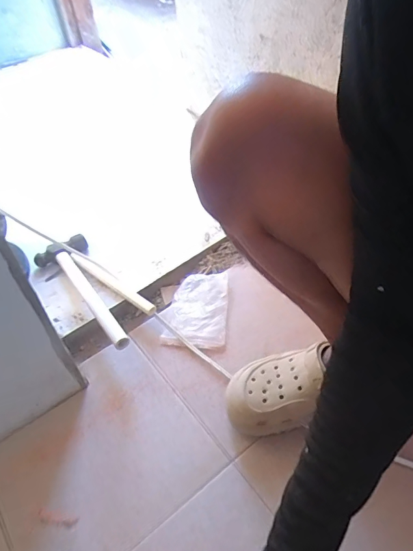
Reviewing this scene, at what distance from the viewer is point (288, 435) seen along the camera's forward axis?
597mm

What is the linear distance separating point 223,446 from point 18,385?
0.999ft

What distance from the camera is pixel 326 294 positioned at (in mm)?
426

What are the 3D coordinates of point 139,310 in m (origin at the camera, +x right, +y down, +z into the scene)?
(-0.123, 0.065, 0.751)

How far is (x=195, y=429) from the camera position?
24.20 inches

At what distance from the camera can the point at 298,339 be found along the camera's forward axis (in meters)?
0.714

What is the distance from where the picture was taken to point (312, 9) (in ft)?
2.251

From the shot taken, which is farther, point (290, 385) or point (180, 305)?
point (180, 305)

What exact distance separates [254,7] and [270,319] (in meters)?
0.589

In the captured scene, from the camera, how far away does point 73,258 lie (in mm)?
783

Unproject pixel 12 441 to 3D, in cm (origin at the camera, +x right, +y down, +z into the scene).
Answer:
(-28.9, 24.7, 60.8)

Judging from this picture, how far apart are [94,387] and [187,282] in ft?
0.821

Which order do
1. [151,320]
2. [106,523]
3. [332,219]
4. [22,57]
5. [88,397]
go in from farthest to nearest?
[22,57] → [151,320] → [88,397] → [106,523] → [332,219]

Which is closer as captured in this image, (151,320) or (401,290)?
(401,290)

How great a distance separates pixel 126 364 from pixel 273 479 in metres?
0.293

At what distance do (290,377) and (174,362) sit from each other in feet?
0.652

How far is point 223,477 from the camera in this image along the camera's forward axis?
0.570m

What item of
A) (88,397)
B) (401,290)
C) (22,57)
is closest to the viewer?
(401,290)

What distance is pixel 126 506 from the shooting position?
0.555m

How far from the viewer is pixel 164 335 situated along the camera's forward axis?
2.356ft

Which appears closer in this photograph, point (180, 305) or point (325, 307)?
point (325, 307)

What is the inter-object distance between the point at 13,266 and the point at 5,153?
3.186 feet

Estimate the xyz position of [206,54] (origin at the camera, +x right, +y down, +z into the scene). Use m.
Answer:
(-0.001, -0.485, 0.895)
